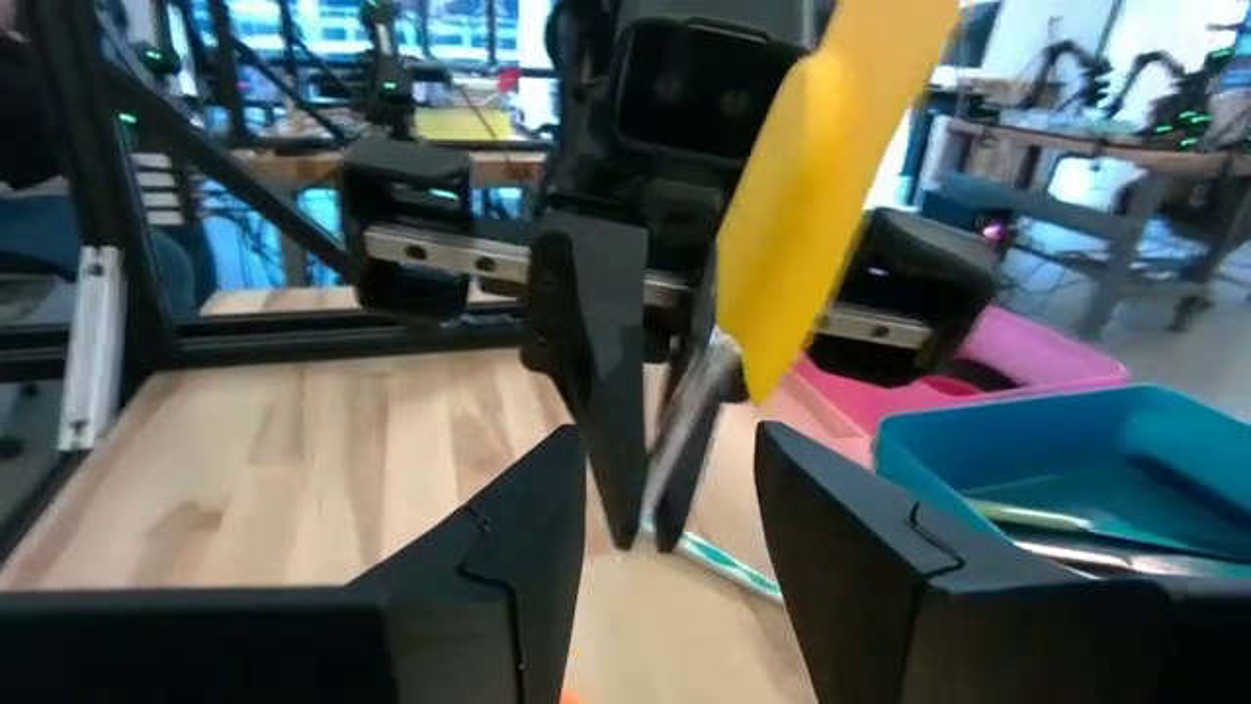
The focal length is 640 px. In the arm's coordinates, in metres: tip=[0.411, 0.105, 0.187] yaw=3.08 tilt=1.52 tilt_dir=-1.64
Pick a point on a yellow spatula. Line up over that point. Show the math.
Yellow spatula: at (853, 85)
Going straight down, the gripper lands at: (684, 455)
Offset right in the image ≈ 0.012 m
Offset up in the image ≈ -0.022 m, after correcting for the viewing angle (in raw pixels, the point is above the landing spot)
Image right, in the arm's axes = (cos(yaw), sin(yaw)) = (cos(3.08), sin(3.08)) = (-0.998, 0.062)
Image up, in the arm's axes = (-sin(yaw), cos(yaw)) = (-0.062, -0.998)
Move = offset right × image right + offset up × image up = 0.012 × (-0.998, 0.062) + (-0.022) × (-0.062, -0.998) = (-0.011, 0.023) m
Target = tip + move = (0.411, 0.105) + (-0.011, 0.023) = (0.400, 0.128) m
Distance to move = √((-0.011)² + 0.023²) = 0.025 m
Lined up to begin with (within 0.02 m)? 0.025 ≥ 0.02, so no
